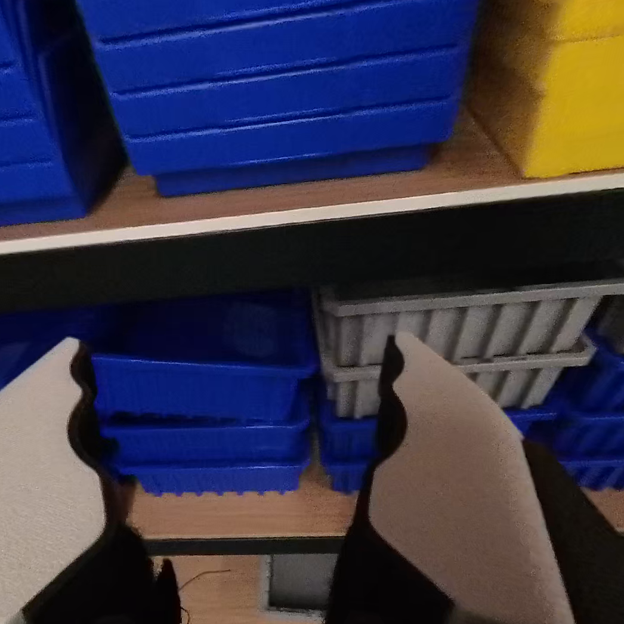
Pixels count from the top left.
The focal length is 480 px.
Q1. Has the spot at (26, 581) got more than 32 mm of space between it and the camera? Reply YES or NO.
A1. YES.

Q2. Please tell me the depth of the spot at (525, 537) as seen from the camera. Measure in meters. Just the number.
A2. 0.07

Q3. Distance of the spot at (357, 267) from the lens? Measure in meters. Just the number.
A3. 0.36

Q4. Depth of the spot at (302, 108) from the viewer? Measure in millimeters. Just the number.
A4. 306

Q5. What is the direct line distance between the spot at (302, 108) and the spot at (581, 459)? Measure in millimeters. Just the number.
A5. 572

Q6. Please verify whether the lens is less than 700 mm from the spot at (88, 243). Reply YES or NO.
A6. YES.

